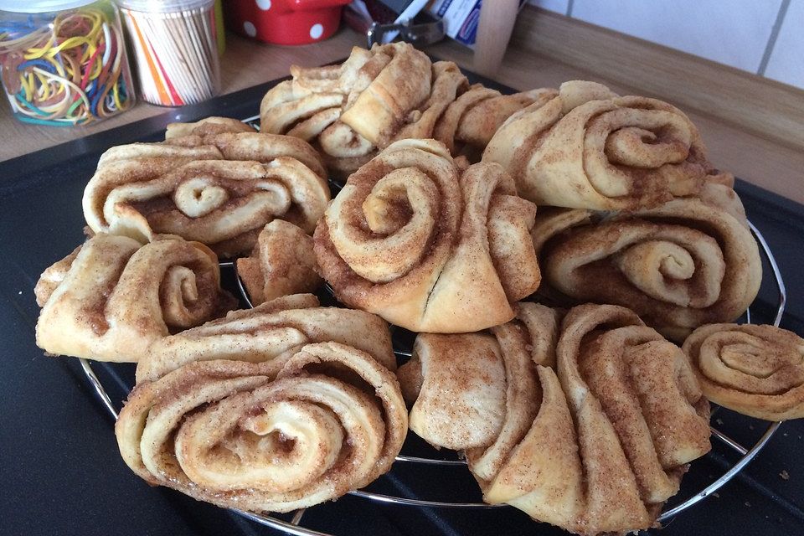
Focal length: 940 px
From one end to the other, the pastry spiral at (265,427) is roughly 0.10 metres.
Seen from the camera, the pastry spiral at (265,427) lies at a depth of 0.32 metres.
